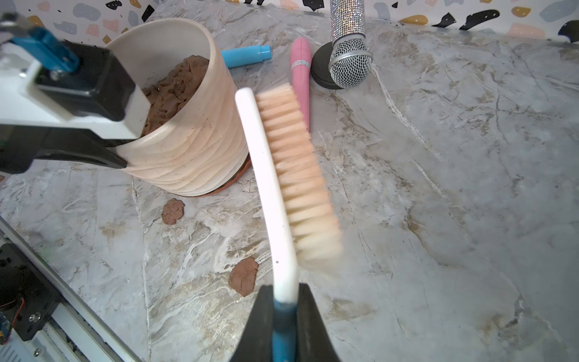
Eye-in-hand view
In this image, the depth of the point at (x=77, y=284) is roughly 355 millimeters.
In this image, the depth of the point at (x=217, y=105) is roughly 242 millimeters.
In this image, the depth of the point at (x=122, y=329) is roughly 313 millimeters.
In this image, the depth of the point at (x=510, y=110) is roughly 321 millimeters.
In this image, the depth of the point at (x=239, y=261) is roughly 316 millimeters.
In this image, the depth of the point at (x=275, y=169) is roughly 94 millimeters.
